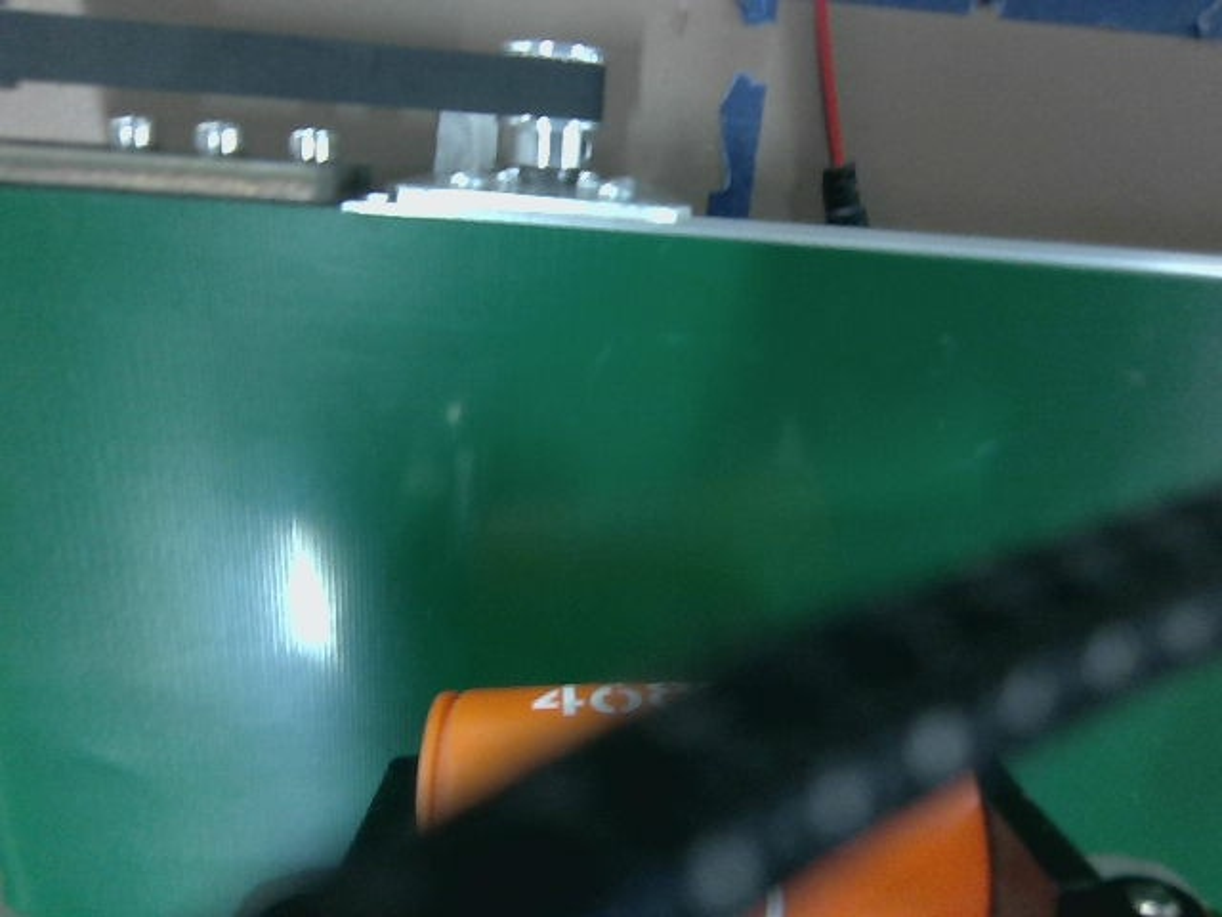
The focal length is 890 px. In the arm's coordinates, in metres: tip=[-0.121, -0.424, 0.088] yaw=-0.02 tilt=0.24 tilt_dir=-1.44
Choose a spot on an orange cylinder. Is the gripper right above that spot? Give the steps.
Orange cylinder: pixel (923, 864)
Where the gripper would land: (675, 716)
Offset right in the image ≈ 0.029 m
Offset up in the image ≈ 0.017 m (measured parallel to the ground, though from here the point appears below the landing spot)
Image right, in the arm's axes = (cos(yaw), sin(yaw)) = (cos(-0.02), sin(-0.02)) = (1.000, -0.020)
Image up, in the arm's axes = (-sin(yaw), cos(yaw)) = (0.020, 1.000)
Move = offset right * image right + offset up * image up = 0.029 * (1.000, -0.020) + 0.017 * (0.020, 1.000) = (0.029, 0.016) m
Target = tip + move = (-0.121, -0.424) + (0.029, 0.016) = (-0.092, -0.408) m
Length of the move = sqrt(0.029^2 + 0.016^2) = 0.033 m
Lined up (within 0.02 m)? 0.033 >= 0.02, so no
